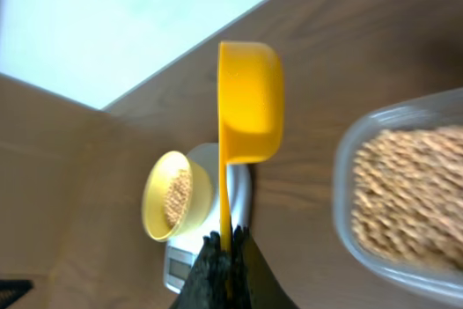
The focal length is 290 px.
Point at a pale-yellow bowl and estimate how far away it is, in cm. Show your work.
Position in the image: (173, 162)
Edges: (155, 240), (194, 162)
Apparent span = √((194 - 155)² + (240 - 162)²) = 87 px
True span ≈ 11.4 cm
Depth = focal length × true span / apparent span = 290 × 11.4 / 87 = 38.0 cm
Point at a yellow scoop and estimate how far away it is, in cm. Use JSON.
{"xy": [250, 69], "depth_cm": 12.2}
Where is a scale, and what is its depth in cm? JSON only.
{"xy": [185, 244], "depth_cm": 42.0}
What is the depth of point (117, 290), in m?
0.587
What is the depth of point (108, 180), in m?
0.810
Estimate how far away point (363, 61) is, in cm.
31.1
